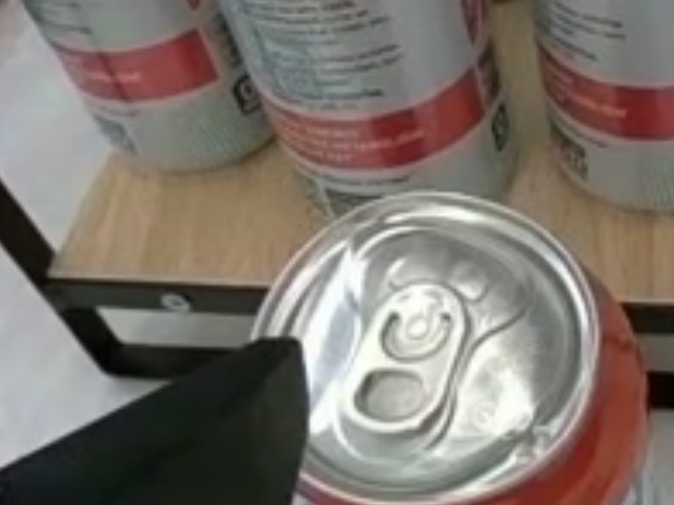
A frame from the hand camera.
| distance camera to the point at (204, 245) | 294 millimeters |
| the point at (280, 407) camera range | 104 millimeters |
| shallower of the point at (379, 334) and the point at (345, 121) | the point at (379, 334) |
| depth gap the point at (493, 53) vs the point at (634, 389) | 82 millimeters |
| est. distance the point at (280, 407) to the point at (345, 121) | 144 millimeters |
| the point at (661, 142) depth estimate | 238 millimeters |
